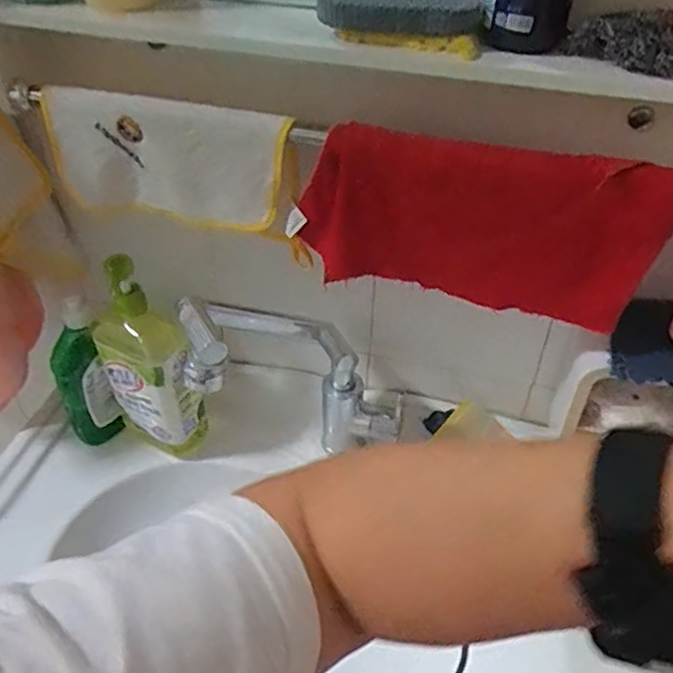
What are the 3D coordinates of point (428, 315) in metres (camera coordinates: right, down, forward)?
(0.113, -0.025, 0.771)

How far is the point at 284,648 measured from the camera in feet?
0.744

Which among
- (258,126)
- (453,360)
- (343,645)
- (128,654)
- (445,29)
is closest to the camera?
(128,654)

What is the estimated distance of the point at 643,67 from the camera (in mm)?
436

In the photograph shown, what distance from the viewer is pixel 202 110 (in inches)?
21.35

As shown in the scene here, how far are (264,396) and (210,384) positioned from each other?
0.832 feet

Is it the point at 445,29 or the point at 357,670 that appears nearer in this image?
the point at 445,29

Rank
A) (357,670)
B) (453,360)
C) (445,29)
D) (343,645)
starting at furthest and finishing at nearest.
(453,360) > (357,670) > (445,29) > (343,645)

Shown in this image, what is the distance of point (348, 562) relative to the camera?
247 mm

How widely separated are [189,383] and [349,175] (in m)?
0.244

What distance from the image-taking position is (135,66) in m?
0.550

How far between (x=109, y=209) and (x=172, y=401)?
223 millimetres

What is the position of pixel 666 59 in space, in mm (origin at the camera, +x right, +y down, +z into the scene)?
(227, -190, 432)

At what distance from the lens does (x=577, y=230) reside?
0.526 metres

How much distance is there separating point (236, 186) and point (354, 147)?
11.5 centimetres

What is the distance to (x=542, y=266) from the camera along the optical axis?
0.552 m

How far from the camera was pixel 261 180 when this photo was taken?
56.0 cm

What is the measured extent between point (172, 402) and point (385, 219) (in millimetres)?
329

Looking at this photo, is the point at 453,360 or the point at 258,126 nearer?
the point at 258,126

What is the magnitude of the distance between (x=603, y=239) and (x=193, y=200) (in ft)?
1.230

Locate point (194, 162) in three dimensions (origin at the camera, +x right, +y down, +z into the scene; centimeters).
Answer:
(-12.8, -15.7, 56.5)

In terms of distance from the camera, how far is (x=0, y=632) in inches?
7.79

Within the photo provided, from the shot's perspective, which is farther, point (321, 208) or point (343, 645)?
point (321, 208)
